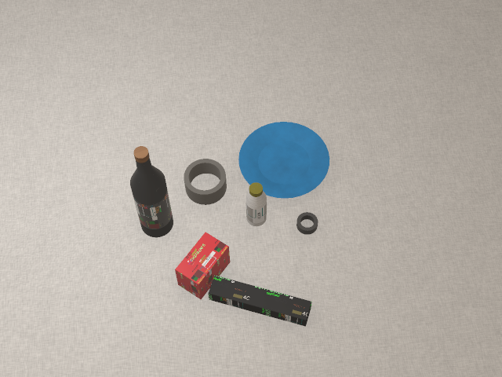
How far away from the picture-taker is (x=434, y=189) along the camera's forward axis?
2.020 metres

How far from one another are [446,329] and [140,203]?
71.6cm

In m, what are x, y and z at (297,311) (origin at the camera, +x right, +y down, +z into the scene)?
(0.100, 0.264, 1.827)

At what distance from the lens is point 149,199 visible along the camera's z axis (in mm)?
1814

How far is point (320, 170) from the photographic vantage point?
6.680 ft

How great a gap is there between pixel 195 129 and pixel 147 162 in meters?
0.394

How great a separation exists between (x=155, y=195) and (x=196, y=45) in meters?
0.599

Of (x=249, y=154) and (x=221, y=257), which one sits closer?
(x=221, y=257)

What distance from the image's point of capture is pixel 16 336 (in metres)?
1.846

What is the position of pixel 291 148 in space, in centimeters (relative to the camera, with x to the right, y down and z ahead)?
(9.9, -9.9, 208.2)

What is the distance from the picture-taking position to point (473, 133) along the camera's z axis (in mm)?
2101

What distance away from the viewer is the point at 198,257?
1.848m

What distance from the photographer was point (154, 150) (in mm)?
2089

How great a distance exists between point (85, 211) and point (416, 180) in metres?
0.791

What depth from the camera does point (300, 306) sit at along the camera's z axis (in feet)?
6.014

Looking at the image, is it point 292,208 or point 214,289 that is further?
point 292,208

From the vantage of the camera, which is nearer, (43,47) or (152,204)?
(152,204)
